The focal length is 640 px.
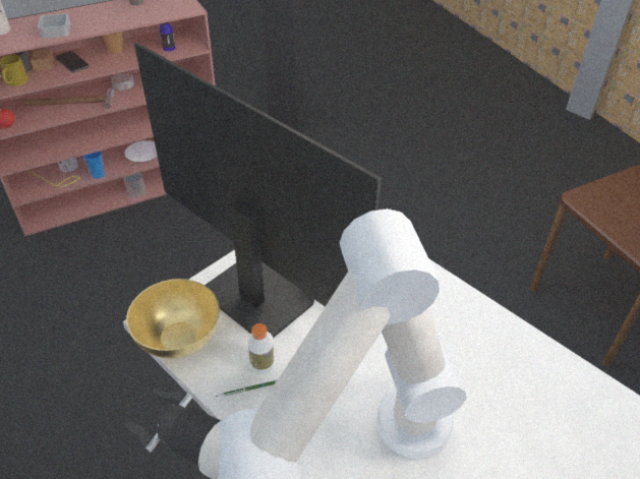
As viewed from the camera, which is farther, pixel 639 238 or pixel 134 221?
pixel 134 221

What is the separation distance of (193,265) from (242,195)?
132.1cm

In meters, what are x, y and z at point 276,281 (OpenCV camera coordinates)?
(-0.101, 0.096, 1.476)

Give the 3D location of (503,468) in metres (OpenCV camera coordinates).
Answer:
(0.334, 0.417, 1.170)

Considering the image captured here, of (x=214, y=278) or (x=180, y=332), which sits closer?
(x=180, y=332)

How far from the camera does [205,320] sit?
1383 millimetres

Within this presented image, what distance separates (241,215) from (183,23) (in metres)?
1.654

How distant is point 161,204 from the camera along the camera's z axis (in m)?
2.773

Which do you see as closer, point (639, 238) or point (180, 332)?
point (180, 332)

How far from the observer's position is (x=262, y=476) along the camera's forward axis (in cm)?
82.4

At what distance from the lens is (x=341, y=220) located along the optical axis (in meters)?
1.068

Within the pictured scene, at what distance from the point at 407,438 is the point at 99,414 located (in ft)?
4.096

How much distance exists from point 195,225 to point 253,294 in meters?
1.357

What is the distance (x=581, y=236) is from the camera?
104.76 inches

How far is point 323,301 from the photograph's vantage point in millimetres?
1253

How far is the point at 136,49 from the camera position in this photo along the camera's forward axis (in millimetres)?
1244

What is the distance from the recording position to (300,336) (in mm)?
1377

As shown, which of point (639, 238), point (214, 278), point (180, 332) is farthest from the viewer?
point (639, 238)

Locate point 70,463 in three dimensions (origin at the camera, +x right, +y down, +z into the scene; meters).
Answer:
(-0.751, 0.674, 1.932)

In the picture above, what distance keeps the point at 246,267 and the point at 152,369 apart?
99.7 cm

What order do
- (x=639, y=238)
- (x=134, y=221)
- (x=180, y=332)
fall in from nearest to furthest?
(x=180, y=332) → (x=639, y=238) → (x=134, y=221)

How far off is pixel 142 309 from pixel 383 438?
56.7 centimetres

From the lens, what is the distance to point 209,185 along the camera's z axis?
4.368ft
